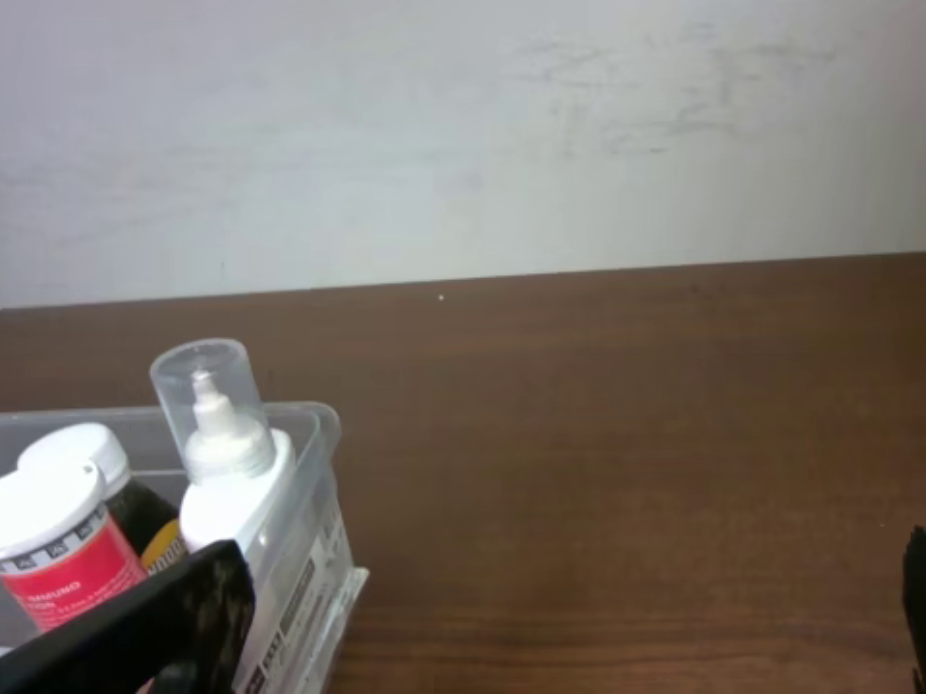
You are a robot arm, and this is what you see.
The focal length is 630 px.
<question>teleop check: sideways distance from claw to the dark bottle at 83,442? [cm]</question>
<answer>17.1 centimetres to the left</answer>
<question>At what distance from the camera does the dark bottle at 83,442 appear? [cm]</question>
<answer>22.5 centimetres</answer>
